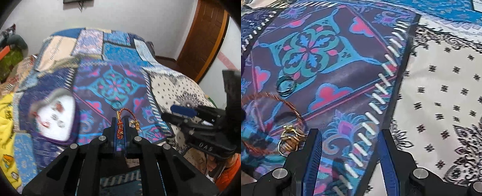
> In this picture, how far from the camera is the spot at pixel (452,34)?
21 cm
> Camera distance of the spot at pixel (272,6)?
29 cm
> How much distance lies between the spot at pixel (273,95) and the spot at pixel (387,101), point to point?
11 cm
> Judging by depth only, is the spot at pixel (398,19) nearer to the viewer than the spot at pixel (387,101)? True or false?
false
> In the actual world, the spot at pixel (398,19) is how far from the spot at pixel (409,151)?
15 cm
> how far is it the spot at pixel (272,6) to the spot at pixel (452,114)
31 cm
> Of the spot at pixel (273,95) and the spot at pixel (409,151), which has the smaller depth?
the spot at pixel (409,151)
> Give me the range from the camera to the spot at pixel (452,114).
16 cm
